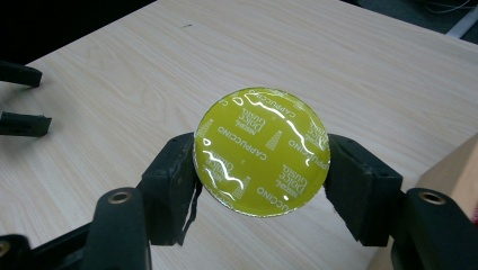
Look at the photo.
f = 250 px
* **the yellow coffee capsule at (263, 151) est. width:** 4.9 cm
